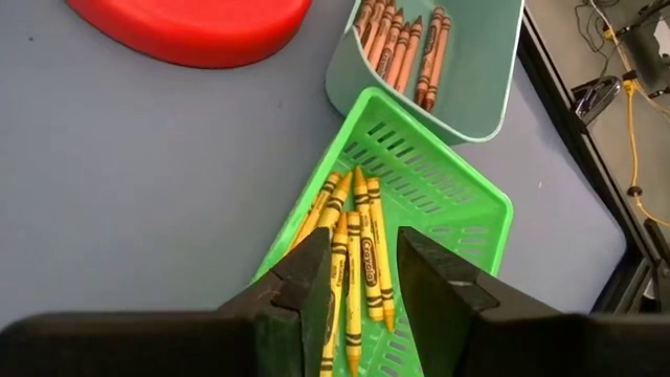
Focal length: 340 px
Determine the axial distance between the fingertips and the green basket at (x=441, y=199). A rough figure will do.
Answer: 4 in
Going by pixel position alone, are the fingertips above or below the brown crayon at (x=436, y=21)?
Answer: Below
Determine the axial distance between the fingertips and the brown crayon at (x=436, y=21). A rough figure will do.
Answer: 8 in
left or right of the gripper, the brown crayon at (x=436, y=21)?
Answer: Right
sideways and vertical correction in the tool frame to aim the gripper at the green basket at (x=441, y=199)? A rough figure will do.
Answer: Right 2 in, down 1 in
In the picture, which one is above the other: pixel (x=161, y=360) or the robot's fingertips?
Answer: The robot's fingertips
